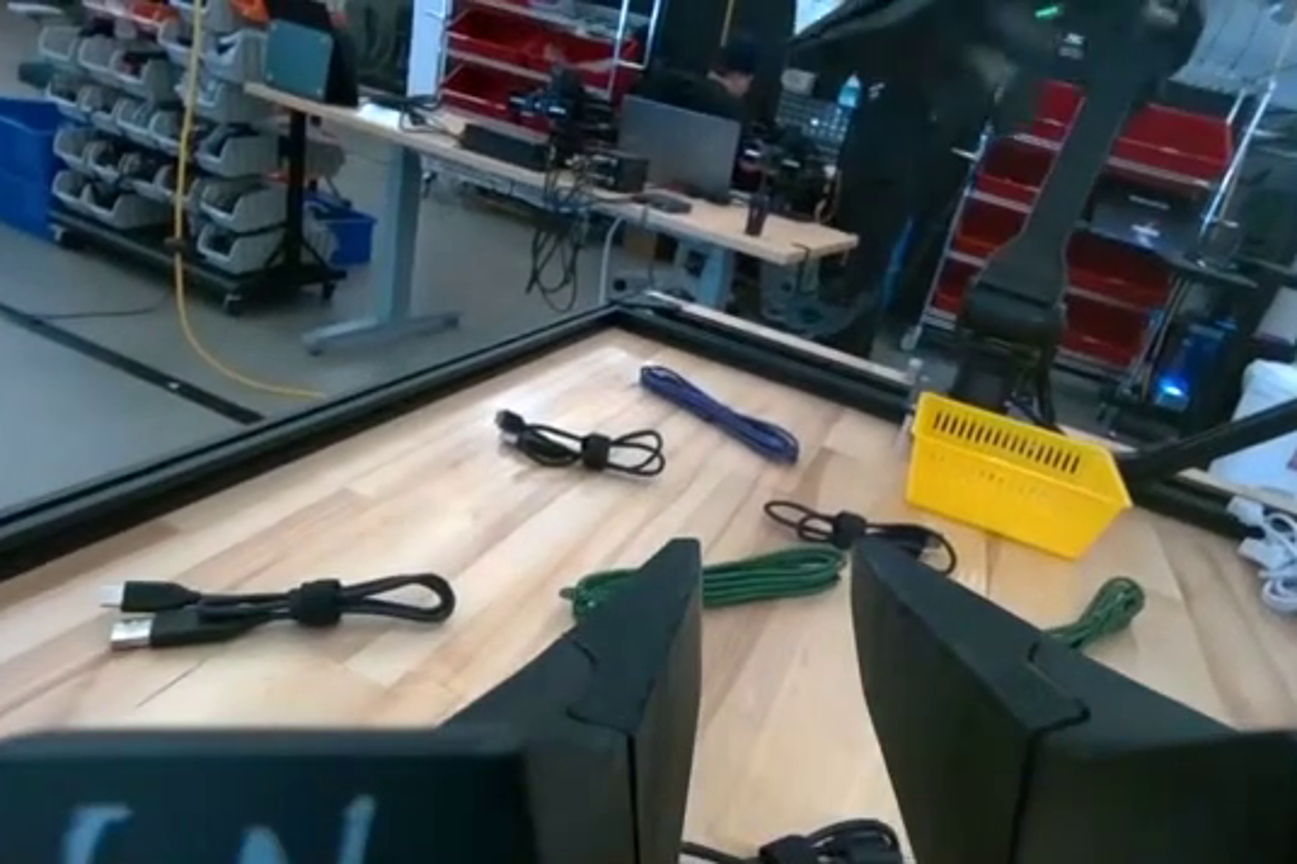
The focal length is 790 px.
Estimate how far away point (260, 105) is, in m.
2.664
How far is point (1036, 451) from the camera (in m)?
0.628
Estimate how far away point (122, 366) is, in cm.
229.7
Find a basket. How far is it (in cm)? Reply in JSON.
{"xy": [1007, 475], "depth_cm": 54.3}
